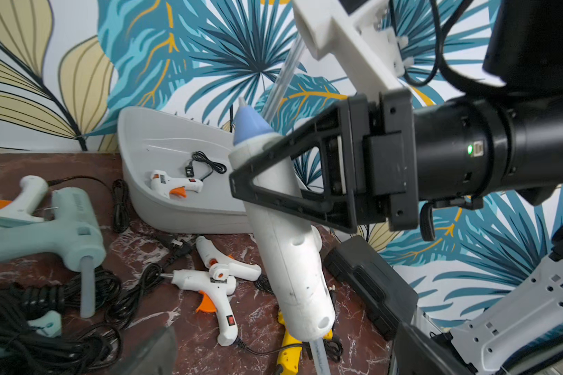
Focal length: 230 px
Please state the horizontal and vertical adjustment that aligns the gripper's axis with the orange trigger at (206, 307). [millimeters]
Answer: left by 123, down by 211
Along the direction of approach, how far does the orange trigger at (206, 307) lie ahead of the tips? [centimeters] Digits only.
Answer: 19.2
